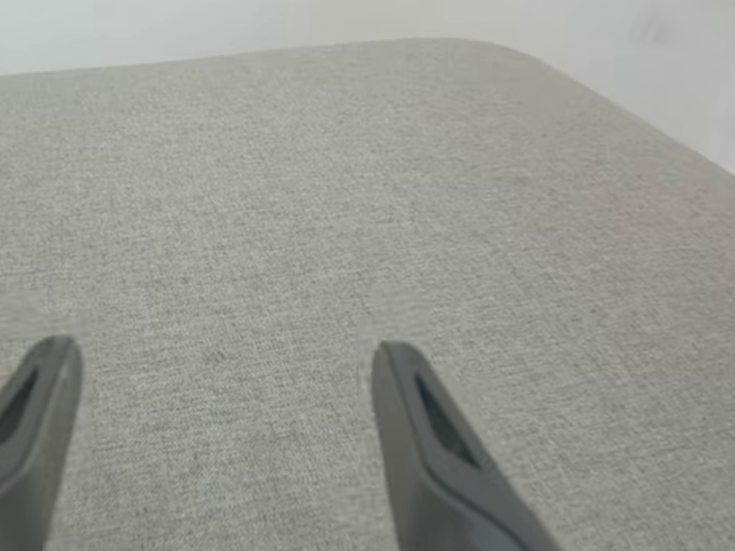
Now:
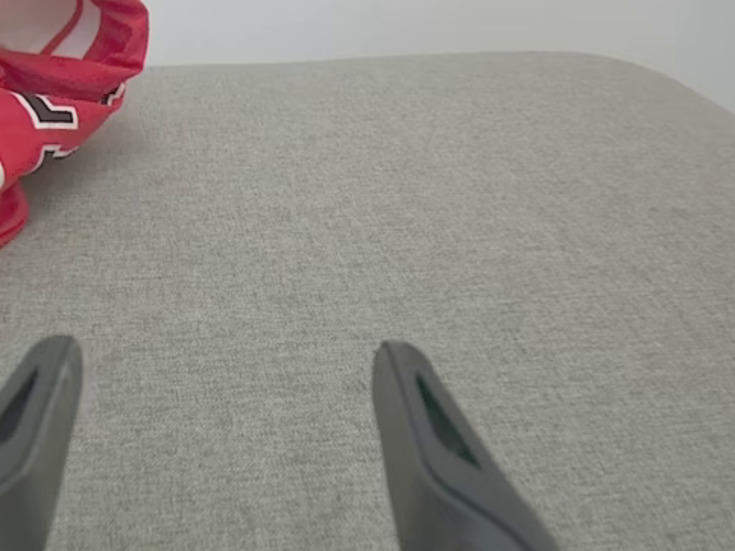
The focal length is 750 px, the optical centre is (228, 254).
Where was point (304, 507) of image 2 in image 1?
[163, 468]
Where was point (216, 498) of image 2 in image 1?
[81, 468]
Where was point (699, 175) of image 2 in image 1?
[542, 144]
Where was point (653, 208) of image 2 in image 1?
[497, 177]
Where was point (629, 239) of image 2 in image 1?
[473, 206]
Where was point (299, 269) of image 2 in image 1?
[167, 255]
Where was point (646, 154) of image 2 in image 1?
[496, 128]
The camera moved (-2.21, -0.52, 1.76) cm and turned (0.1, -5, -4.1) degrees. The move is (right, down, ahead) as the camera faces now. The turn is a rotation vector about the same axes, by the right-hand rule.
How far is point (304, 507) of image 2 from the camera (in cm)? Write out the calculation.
In image 1: (163, 468)
Lens distortion: small
Without the rotation = (163, 468) rotated by (-0.1, 5, 4.1) degrees = (213, 466)
Shift in x = 213 - 304 = -91 px
Pixels from centre = 213 - 228 = -15 px
Depth = (focal length * move right - pixels from centre * move ahead) / shift = (750 * (-2.21) - (-15) * 1.76) / (-91) = (-1657.5 - (-26.4)) / (-91) = -1631.1 / (-91) = 17.9 cm
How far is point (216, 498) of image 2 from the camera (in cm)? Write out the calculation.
In image 1: (81, 468)
Lens distortion: small
Without the rotation = (81, 468) rotated by (-0.1, 5, 4.1) degrees = (133, 458)
Shift in x = 133 - 216 = -83 px
Pixels from centre = 133 - 228 = -95 px
Depth = (focal length * move right - pixels from centre * move ahead) / shift = (750 * (-2.21) - (-95) * 1.76) / (-83) = (-1657.5 - (-167.2)) / (-83) = -1490.3 / (-83) = 18.0 cm
